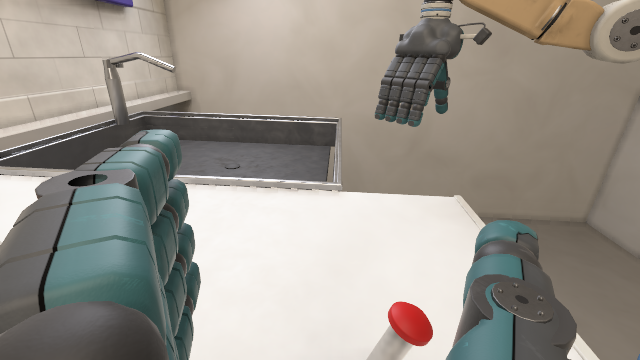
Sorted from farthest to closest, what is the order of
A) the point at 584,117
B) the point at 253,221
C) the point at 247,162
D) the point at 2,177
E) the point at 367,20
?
the point at 584,117 → the point at 367,20 → the point at 247,162 → the point at 2,177 → the point at 253,221

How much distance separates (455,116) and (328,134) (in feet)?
3.94

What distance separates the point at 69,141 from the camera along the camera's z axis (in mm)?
1038

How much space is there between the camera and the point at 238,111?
2.22 m

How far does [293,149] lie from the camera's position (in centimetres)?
133.9

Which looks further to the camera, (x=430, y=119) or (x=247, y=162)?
(x=430, y=119)

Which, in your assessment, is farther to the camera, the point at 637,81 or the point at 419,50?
the point at 637,81

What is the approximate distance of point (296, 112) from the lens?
7.197ft

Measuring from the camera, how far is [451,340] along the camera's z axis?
1.086 feet

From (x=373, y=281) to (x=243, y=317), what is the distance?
178 millimetres

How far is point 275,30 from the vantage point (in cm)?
199.1

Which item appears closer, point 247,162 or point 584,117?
point 247,162

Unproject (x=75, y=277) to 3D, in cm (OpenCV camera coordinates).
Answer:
(-4.1, 1.6, 5.0)

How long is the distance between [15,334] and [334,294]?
1.236ft

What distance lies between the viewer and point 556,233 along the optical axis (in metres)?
2.22

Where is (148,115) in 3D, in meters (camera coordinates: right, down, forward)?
(-0.825, -0.310, 1.433)

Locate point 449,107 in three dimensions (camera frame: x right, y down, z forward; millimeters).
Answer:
(917, -514, 2109)

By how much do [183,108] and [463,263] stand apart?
2.27 m

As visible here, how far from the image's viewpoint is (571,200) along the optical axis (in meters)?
2.32

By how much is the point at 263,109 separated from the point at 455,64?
136.7cm

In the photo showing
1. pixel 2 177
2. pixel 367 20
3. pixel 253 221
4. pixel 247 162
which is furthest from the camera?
pixel 367 20

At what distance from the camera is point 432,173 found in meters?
2.31

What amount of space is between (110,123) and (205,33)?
1104 mm
